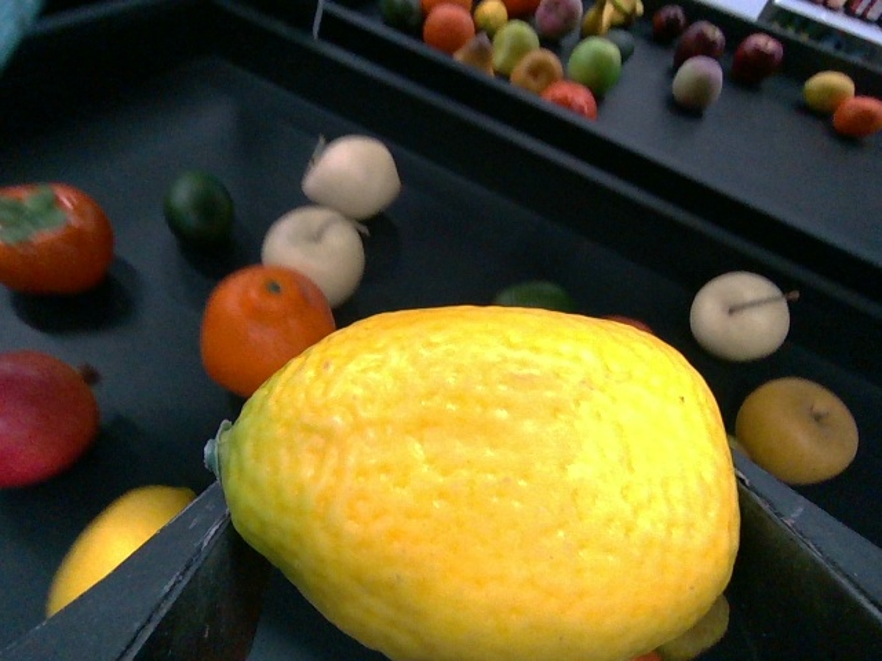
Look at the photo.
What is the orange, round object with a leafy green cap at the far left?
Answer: It looks like a persimmon.
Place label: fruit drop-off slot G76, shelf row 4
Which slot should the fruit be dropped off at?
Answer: The fruit should go to slot G76.
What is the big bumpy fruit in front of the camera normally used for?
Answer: It is normally used for adding sour juice or zest to food and drinks.
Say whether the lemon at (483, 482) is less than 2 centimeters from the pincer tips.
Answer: No.
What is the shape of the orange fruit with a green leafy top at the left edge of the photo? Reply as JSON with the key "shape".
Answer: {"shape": "round"}
